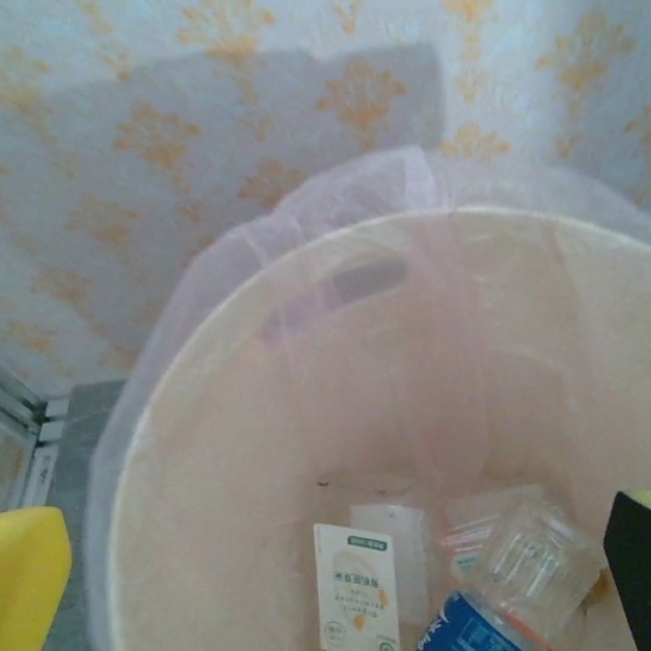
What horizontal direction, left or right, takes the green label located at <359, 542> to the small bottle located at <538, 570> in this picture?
right

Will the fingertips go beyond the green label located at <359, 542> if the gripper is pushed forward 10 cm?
No.

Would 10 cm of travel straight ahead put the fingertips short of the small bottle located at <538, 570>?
Yes.

